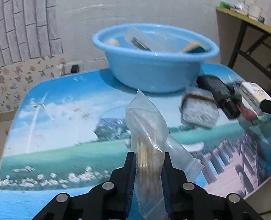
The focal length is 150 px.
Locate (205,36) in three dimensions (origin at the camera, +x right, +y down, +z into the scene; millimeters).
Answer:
(427, -470, 801)

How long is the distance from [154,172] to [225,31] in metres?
1.050

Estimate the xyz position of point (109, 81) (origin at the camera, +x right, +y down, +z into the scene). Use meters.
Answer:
(-0.055, -0.059, 0.317)

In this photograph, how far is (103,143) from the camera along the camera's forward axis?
20.0 centimetres

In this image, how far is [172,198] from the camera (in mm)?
67

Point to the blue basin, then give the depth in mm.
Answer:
(154, 58), 193 mm

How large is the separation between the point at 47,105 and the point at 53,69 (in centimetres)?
67.4

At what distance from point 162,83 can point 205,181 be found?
16.8 centimetres

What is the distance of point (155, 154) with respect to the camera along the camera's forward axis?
0.116 meters

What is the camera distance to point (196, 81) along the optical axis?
1.027 feet

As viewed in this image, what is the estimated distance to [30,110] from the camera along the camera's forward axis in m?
0.254

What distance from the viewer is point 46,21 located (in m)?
0.601

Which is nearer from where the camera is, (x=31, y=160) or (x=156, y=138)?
(x=156, y=138)

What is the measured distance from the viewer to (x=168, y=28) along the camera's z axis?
14.39 inches

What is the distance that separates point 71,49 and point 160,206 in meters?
0.857

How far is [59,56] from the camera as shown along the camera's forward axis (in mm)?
759

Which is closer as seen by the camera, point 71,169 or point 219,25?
point 71,169

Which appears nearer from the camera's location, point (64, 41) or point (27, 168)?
point (27, 168)
